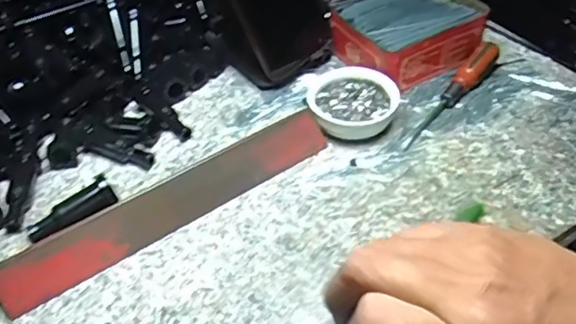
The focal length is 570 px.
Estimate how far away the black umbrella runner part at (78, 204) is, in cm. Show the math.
Edge pixels: (28, 236), (111, 186)
Physical span ≈ 7.0 cm
Span in pixels = sqrt((111 - 28)^2 + (236 - 186)^2) = 97 px
Distance from the camera = focal length * physical span / span in pixels = 570 * 7.0 / 97 = 41.1 cm
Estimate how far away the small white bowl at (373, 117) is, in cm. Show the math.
Edge pixels: (305, 99), (401, 99)
Physical span ≈ 8.0 cm
Span in pixels = 401 - 305 = 96 px
Distance from the camera = focal length * physical span / span in pixels = 570 * 8.0 / 96 = 47.5 cm
